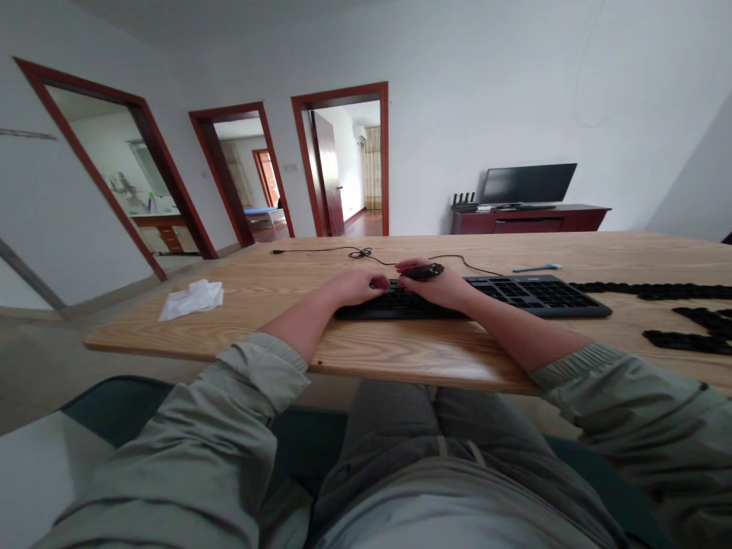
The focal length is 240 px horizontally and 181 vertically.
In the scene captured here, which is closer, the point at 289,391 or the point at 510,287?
the point at 289,391

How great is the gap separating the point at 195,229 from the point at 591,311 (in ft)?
10.463

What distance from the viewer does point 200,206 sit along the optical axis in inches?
99.37

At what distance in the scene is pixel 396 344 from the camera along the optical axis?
1.099 feet

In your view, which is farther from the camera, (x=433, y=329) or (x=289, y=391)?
(x=433, y=329)

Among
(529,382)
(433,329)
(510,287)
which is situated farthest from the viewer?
(510,287)

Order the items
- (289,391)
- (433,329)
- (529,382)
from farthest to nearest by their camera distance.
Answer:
1. (433,329)
2. (529,382)
3. (289,391)

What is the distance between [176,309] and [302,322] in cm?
31.7

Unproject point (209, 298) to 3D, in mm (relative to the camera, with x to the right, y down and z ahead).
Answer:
(-324, 65, 465)

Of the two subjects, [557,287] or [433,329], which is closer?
[433,329]

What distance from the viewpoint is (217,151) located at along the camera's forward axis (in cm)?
254.1

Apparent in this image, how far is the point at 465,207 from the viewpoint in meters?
2.386

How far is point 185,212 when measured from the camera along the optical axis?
7.761 ft

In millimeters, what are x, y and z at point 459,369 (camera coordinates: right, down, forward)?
(111, 151, 296)

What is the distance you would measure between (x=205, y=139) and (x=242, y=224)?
1.220 m

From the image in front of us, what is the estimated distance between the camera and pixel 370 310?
0.405 m

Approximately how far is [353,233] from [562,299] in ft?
14.018

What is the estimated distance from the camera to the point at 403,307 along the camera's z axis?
41.0cm

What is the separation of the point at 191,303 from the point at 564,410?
1.894 feet

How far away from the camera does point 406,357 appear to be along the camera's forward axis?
0.313 metres

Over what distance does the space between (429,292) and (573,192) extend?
276.5 centimetres

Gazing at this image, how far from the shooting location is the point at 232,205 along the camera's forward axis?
2784 millimetres

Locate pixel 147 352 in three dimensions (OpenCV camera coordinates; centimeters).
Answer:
(-32.9, 15.4, 33.1)
